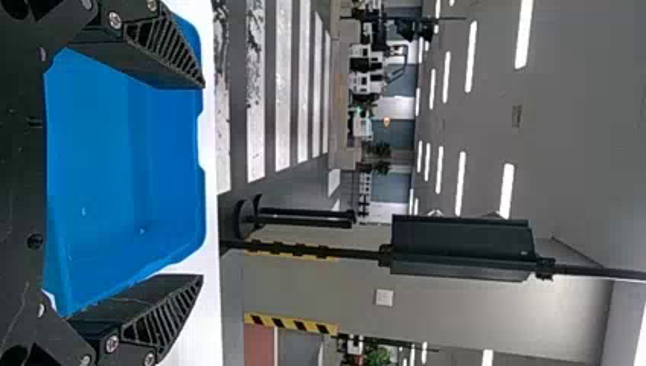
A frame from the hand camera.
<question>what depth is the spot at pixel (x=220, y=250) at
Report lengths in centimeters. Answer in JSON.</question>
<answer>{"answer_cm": 235.2}</answer>
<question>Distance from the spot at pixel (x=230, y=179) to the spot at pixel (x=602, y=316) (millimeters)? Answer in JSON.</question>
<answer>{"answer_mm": 2818}</answer>
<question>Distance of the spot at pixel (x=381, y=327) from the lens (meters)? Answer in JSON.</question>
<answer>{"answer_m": 2.585}</answer>
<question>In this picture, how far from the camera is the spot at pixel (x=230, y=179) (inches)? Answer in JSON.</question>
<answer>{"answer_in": 97.1}</answer>
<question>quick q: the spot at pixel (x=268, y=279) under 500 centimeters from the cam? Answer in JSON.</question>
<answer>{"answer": true}</answer>
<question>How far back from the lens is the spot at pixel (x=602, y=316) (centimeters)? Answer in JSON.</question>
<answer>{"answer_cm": 228.4}</answer>
